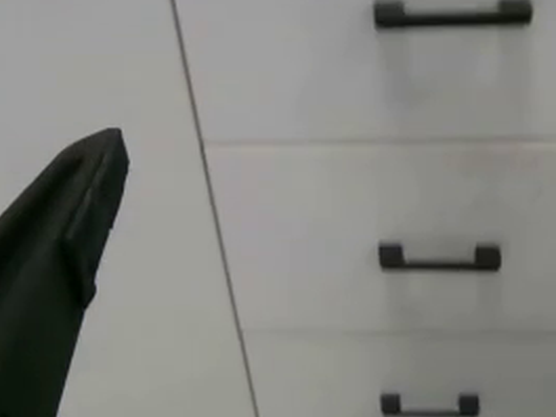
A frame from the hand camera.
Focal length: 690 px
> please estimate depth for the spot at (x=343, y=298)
approx. 61.7 cm
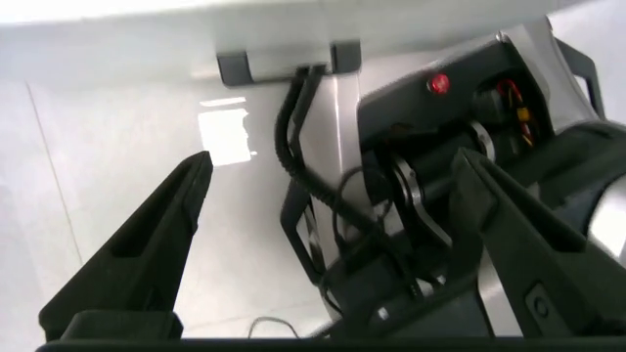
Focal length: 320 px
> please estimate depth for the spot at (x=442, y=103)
approx. 44.5 cm
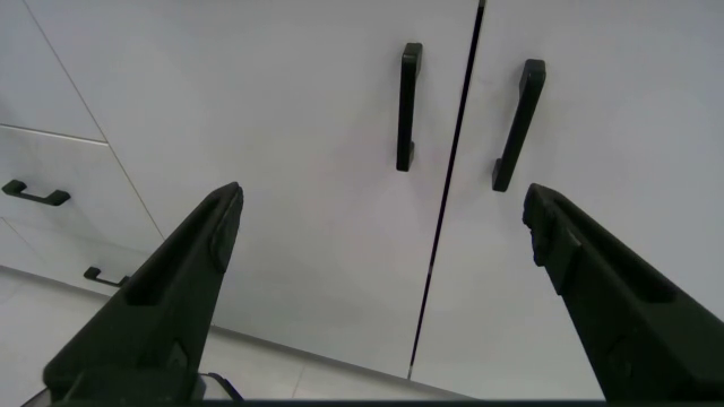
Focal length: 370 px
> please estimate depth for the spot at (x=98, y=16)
approx. 31.7 cm
